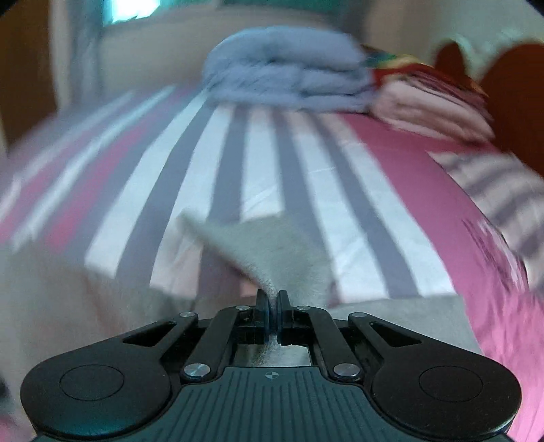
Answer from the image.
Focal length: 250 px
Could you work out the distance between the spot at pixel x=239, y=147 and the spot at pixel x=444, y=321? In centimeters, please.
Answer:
42.8
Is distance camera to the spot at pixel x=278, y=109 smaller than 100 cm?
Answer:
Yes
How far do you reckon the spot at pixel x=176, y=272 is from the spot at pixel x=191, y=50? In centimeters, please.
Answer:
161.1
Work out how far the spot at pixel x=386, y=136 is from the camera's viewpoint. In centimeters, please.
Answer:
61.4
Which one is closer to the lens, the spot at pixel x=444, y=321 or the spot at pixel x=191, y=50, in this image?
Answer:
spot at pixel x=444, y=321
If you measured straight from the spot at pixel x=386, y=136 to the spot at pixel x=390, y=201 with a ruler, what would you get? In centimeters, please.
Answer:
33.1
